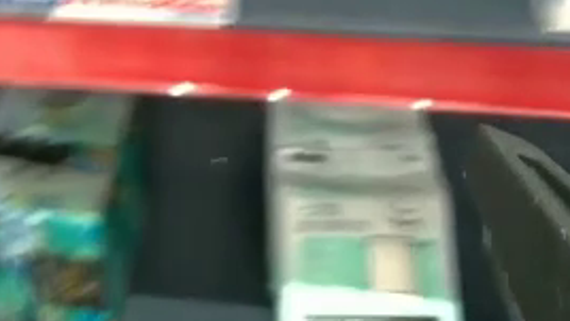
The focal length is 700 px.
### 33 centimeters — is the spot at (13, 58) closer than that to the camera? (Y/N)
N

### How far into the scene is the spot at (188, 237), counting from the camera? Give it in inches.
31.8 inches

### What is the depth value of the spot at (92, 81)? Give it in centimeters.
42.1 centimeters

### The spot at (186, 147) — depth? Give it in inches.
33.7 inches

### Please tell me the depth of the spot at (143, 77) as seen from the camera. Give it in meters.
0.424 meters

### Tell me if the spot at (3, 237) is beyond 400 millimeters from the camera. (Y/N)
Y

